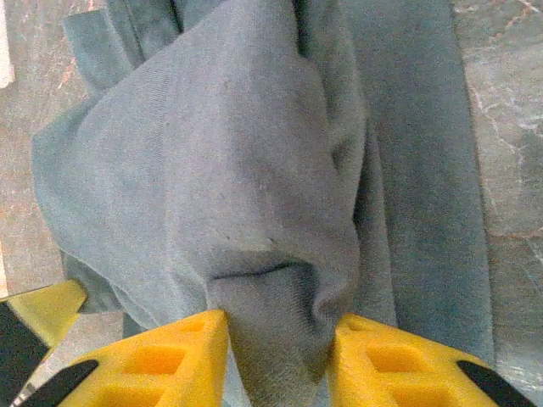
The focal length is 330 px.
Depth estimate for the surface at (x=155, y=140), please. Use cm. 12.8
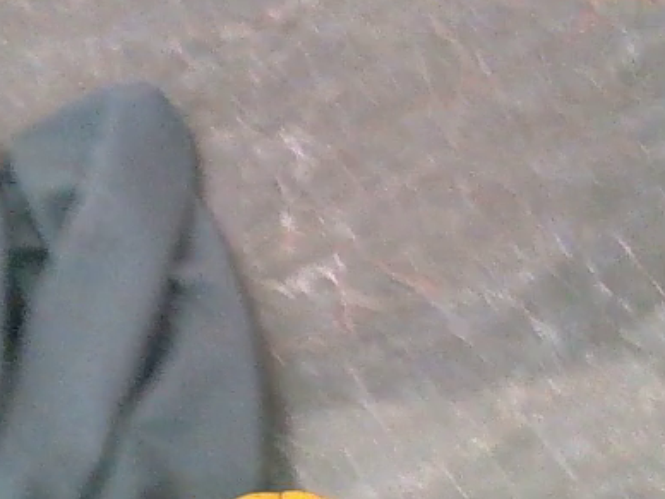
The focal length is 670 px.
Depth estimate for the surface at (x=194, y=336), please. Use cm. 27.1
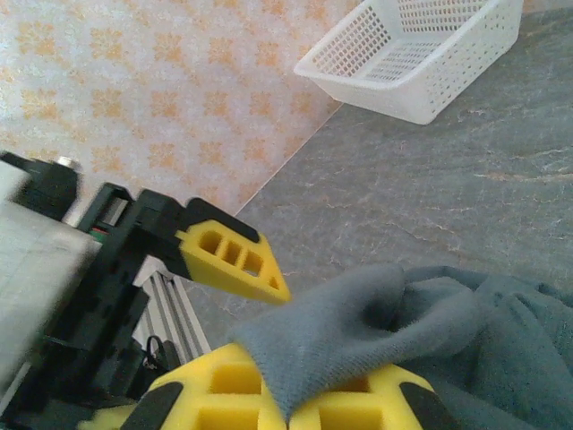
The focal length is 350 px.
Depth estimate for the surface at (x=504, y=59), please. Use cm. 50.5
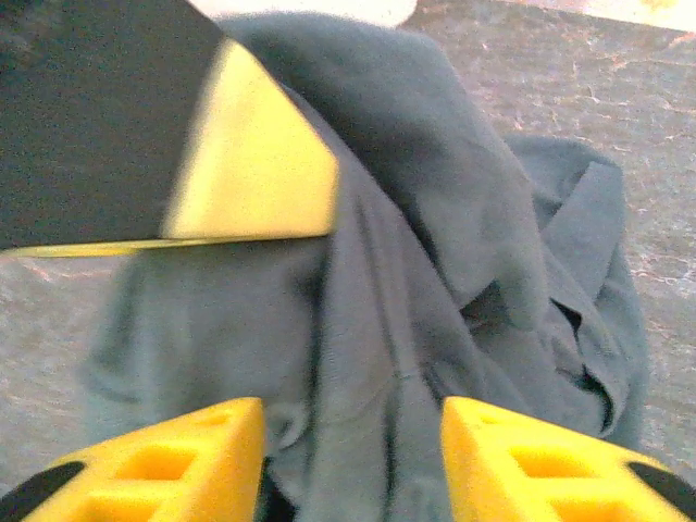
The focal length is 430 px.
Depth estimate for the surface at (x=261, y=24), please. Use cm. 9.3
